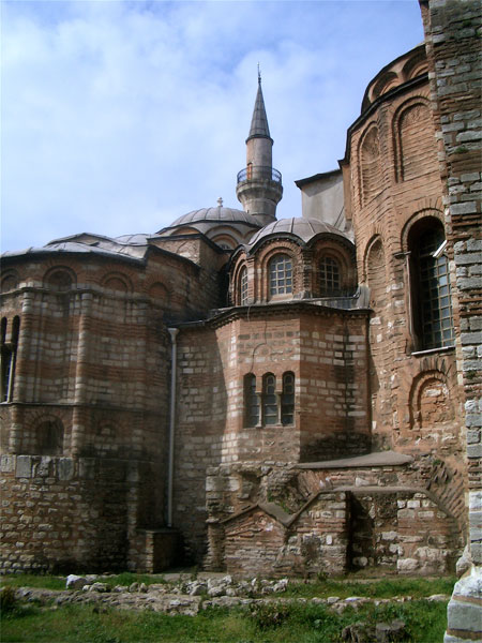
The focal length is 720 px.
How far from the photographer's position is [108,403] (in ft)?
59.8

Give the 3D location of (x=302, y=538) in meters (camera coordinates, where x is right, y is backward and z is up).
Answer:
(1.24, -14.49, -4.37)

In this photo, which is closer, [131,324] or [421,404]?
[421,404]

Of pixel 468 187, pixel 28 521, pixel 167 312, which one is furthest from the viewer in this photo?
pixel 167 312

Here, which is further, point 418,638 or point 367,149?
point 367,149

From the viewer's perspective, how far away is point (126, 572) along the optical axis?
16.6 meters

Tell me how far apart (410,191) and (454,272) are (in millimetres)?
9051

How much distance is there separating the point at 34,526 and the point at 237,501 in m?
4.74

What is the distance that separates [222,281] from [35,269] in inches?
255

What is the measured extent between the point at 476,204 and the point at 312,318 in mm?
9650

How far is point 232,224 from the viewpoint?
27797 millimetres

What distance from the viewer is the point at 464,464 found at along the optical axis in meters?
14.2

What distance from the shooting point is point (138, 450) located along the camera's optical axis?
715 inches

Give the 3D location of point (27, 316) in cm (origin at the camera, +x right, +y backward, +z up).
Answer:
(-542, -1822, 12)

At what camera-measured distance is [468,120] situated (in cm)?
838

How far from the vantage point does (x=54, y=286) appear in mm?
18828

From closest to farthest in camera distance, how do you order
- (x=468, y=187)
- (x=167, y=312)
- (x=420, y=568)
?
(x=468, y=187), (x=420, y=568), (x=167, y=312)

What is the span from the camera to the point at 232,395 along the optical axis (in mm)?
17984

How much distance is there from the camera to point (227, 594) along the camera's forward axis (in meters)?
12.6

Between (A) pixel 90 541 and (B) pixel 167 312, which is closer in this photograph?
(A) pixel 90 541

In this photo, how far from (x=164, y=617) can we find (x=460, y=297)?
692 centimetres

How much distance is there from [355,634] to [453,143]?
640 centimetres

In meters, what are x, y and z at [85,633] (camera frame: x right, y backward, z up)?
(-2.29, -10.57, -4.59)
